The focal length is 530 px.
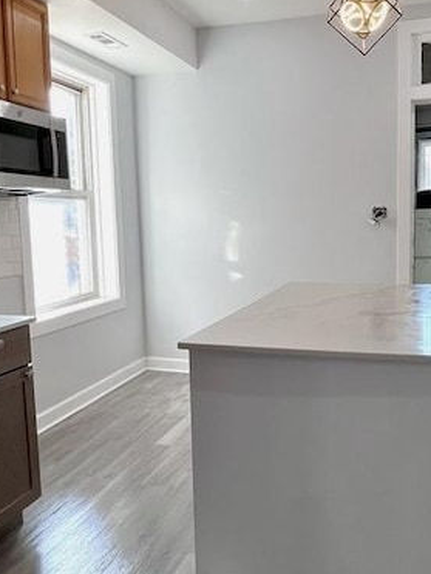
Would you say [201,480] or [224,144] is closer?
[201,480]

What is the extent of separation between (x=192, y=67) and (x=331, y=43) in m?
1.06

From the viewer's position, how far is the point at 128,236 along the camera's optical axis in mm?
4316

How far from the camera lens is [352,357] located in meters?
1.40

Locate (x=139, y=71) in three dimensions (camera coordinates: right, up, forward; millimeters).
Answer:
(-561, 1676, 4139)

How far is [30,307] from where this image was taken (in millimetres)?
3228

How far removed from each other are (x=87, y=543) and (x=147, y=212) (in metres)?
2.76

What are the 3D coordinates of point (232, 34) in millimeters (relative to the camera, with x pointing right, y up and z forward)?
(150, 1930, 3997)

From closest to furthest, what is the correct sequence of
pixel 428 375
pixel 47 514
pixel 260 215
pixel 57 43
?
pixel 428 375, pixel 47 514, pixel 57 43, pixel 260 215

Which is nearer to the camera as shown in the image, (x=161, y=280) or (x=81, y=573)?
(x=81, y=573)

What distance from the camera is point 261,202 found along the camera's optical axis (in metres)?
4.06

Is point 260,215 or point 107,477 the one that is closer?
point 107,477

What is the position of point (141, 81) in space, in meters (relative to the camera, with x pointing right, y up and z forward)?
(-0.57, 1.66, 4.27)

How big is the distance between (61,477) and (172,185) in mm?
2380

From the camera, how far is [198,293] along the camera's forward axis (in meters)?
4.37

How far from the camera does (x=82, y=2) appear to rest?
2794 millimetres

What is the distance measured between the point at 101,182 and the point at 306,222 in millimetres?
1568

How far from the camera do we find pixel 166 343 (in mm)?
4551

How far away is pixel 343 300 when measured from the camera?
7.06 ft

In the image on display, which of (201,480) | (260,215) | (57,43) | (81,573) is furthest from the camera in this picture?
(260,215)

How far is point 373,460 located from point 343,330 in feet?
1.26

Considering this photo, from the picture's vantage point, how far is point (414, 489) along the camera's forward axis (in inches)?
55.7

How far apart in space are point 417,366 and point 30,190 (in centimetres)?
207
